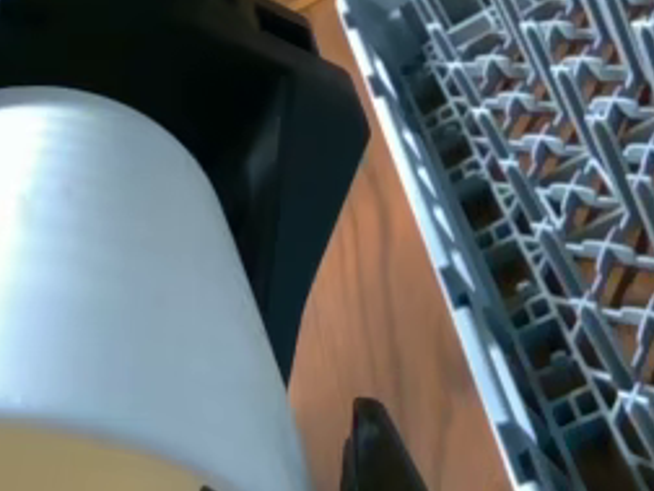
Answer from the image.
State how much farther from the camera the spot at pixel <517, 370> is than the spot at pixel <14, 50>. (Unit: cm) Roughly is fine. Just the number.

33

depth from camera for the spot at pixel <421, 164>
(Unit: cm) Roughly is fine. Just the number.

55

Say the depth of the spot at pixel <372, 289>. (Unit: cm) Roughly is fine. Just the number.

60

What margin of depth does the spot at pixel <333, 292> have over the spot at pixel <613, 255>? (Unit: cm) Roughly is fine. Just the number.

12

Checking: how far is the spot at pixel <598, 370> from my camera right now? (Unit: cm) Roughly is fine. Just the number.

46

